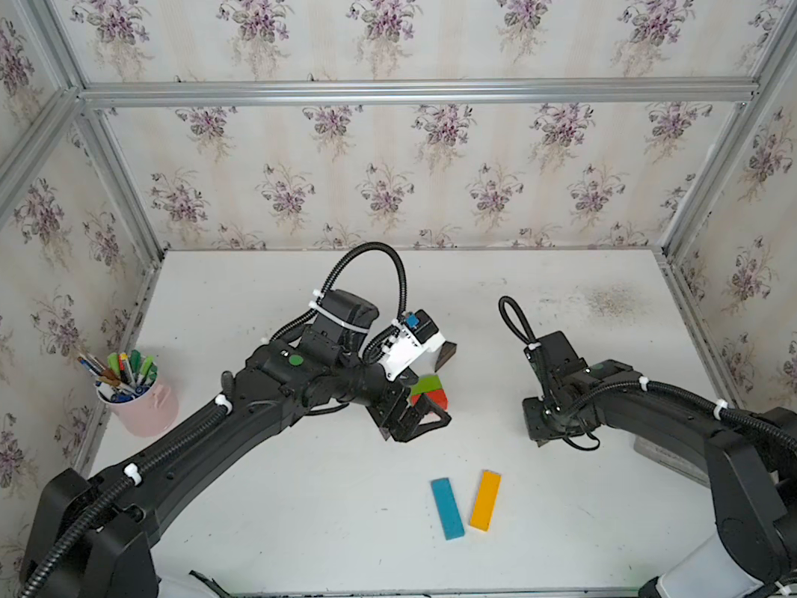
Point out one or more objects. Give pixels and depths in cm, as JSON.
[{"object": "yellow long block", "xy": [487, 489], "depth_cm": 88.6}, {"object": "teal long block", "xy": [442, 491], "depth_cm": 87.2}, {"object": "colourful pens bundle", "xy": [125, 375], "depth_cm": 90.1}]
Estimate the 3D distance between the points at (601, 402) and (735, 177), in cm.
69.6
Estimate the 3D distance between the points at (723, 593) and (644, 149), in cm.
82.2
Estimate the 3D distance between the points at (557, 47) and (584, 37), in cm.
4.5
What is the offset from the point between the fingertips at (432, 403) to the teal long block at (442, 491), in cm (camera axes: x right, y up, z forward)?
2.2, -16.1, 11.0
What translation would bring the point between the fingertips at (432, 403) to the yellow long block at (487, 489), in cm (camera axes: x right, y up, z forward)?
9.7, -16.2, 12.4
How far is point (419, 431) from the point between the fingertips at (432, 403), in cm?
7.8
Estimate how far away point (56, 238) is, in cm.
92.3
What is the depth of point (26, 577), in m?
0.436
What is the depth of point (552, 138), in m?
1.073
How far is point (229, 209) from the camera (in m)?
1.171
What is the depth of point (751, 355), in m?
1.032
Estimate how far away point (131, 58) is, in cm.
92.9
